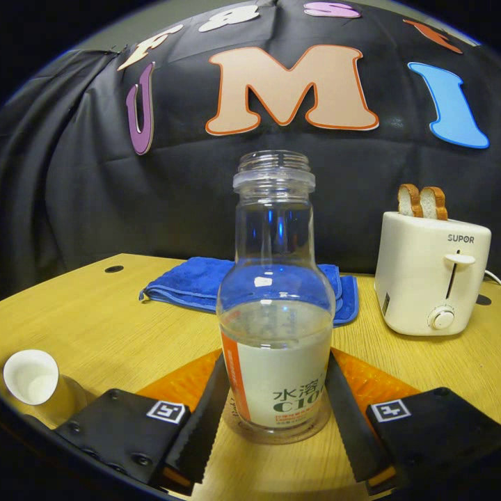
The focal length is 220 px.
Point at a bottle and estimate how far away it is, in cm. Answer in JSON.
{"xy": [275, 291], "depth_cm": 9.3}
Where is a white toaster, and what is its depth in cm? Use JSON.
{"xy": [433, 249], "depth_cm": 19.9}
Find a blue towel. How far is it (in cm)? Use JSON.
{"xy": [185, 287], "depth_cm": 35.7}
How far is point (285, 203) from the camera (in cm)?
9.3
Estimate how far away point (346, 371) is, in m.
0.106
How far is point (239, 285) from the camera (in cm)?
9.6
